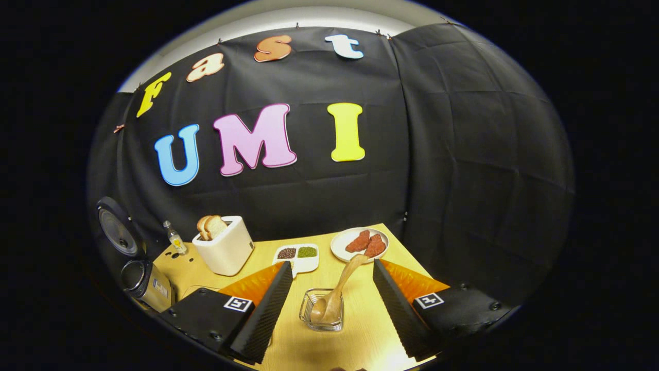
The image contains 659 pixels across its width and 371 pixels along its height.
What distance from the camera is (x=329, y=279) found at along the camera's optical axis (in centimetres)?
39.4

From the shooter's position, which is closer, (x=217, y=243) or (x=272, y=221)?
(x=217, y=243)

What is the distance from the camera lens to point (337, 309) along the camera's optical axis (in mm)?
214

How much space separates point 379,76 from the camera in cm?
67.4

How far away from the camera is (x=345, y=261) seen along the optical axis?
1.477 feet

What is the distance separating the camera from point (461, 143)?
53.6cm

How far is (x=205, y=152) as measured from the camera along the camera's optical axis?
1.849 feet

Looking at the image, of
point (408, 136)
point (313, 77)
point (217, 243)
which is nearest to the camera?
point (217, 243)

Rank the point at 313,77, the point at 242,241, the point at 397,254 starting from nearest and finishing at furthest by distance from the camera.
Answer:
the point at 397,254 < the point at 242,241 < the point at 313,77

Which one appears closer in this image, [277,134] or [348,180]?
[277,134]

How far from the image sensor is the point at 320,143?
69.1 centimetres

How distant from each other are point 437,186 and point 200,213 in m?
1.184

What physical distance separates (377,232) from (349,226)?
0.898 feet

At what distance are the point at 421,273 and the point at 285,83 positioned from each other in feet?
3.128

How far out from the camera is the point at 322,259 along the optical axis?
487 millimetres

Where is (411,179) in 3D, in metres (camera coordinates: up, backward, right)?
(0.064, -0.833, 0.444)

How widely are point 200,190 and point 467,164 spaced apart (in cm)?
122.9

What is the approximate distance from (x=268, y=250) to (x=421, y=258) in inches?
33.08

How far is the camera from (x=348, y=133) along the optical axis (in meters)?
0.709

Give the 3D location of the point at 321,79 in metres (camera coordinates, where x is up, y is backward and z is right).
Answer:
(0.599, -0.618, -0.046)

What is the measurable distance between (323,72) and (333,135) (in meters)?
0.394

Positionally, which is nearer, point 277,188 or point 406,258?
point 406,258

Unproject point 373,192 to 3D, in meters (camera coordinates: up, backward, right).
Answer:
(-0.018, -0.804, 0.212)
